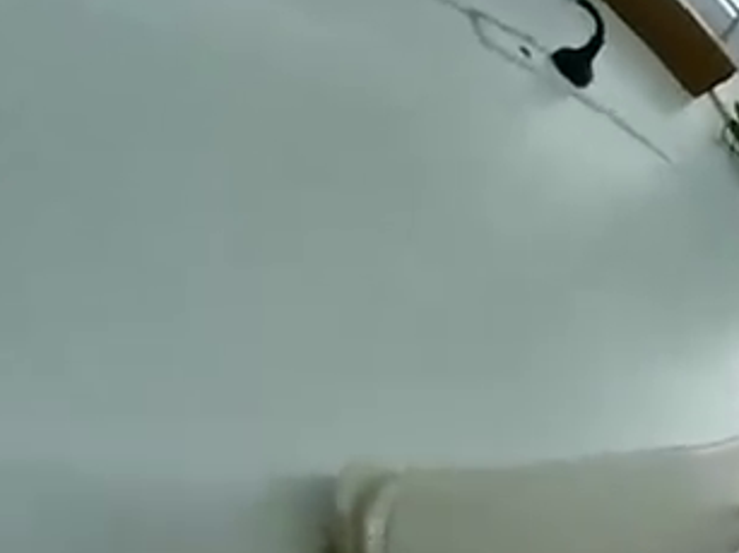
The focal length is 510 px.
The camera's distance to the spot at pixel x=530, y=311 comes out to 21.0 cm.
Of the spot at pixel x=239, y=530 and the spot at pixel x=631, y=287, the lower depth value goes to the spot at pixel x=239, y=530.
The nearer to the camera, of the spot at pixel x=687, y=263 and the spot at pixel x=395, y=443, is the spot at pixel x=395, y=443.
